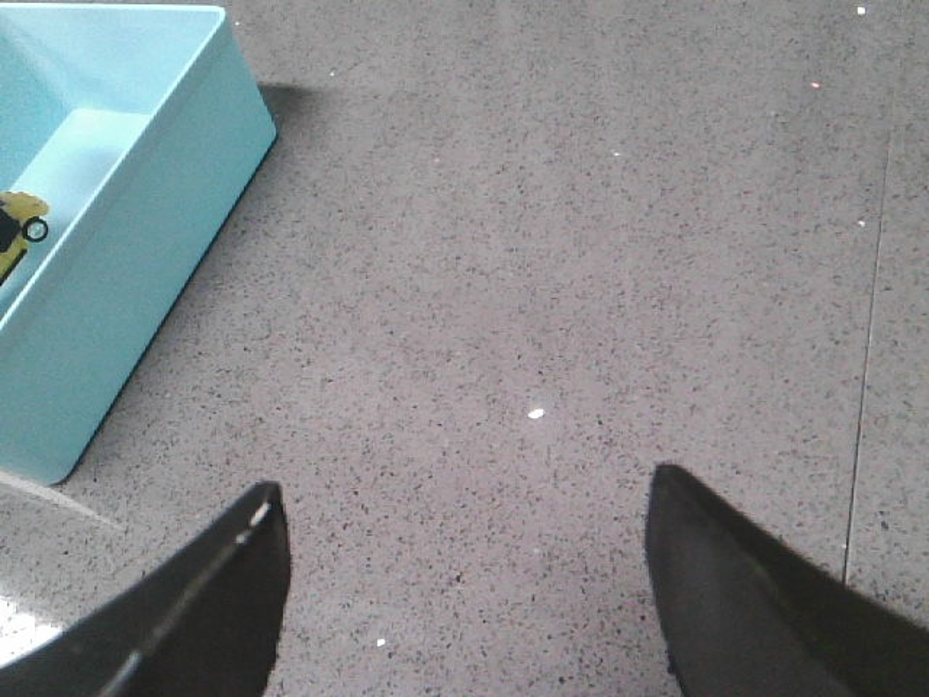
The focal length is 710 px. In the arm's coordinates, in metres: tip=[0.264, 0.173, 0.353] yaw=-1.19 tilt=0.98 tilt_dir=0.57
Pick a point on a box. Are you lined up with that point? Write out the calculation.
Box: at (161, 247)
Spot straight below the gripper: below the picture
Offset right in the picture ≈ -0.253 m
Offset up in the picture ≈ 0.267 m
Picture right, in the arm's axes = (cos(yaw), sin(yaw)) = (cos(-1.19), sin(-1.19)) = (0.372, -0.928)
Picture up, in the arm's axes = (-sin(yaw), cos(yaw)) = (0.928, 0.372)
Move = offset right * picture right + offset up * picture up = -0.253 * (0.372, -0.928) + 0.267 * (0.928, 0.372) = (0.154, 0.334) m
Target = tip + move = (0.264, 0.173) + (0.154, 0.334) = (0.418, 0.507) m
Length of the move = sqrt(0.154^2 + 0.334^2) = 0.368 m
Lined up (within 0.02 m)? 0.368 >= 0.02, so no
